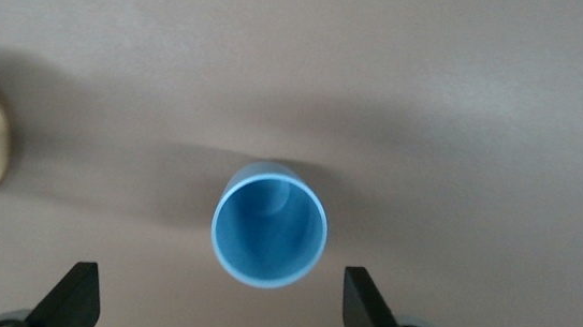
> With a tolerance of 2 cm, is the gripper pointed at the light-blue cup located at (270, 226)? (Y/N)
N
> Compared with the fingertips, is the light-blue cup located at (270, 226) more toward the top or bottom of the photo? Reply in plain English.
The light-blue cup located at (270, 226) is nearer the top of the photo than the fingertips.
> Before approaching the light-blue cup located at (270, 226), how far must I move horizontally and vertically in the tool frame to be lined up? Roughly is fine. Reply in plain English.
The alignment correction needed for the light-blue cup located at (270, 226) in the gripper's frame is 3 cm to the right and 4 cm down.
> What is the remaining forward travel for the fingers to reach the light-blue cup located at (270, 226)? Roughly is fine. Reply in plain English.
For the fingertips to be even with the light-blue cup located at (270, 226), the arm must advance 21 cm.
